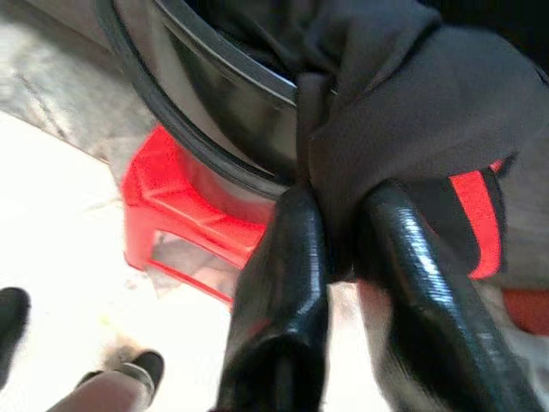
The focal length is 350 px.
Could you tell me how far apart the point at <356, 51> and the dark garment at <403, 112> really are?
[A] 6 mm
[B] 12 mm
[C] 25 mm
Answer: [C]
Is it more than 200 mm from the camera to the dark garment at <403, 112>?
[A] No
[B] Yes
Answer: [A]
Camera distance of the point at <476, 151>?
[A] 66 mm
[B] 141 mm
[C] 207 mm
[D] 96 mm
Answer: [D]
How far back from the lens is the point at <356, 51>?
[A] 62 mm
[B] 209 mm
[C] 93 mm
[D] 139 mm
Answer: [C]
